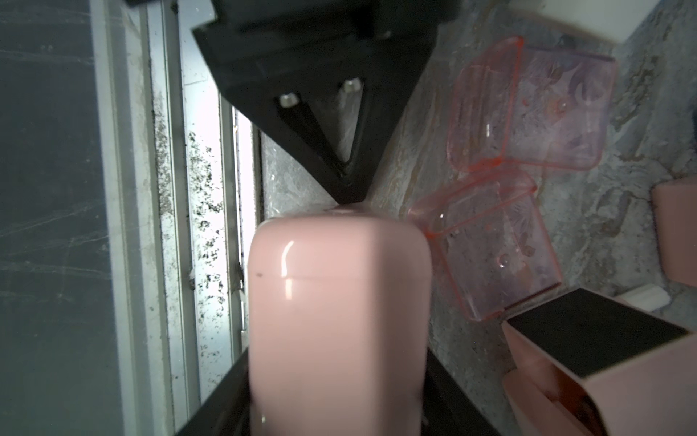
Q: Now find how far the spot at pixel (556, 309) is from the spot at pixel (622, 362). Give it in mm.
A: Around 35 mm.
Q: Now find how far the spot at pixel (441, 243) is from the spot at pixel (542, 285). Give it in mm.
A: Around 64 mm.
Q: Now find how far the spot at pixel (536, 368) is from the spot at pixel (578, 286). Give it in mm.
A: Around 51 mm.
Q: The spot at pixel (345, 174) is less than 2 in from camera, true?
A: No.
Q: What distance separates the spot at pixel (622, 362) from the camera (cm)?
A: Around 9.5 cm.
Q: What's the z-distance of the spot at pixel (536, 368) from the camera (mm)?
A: Around 133 mm.
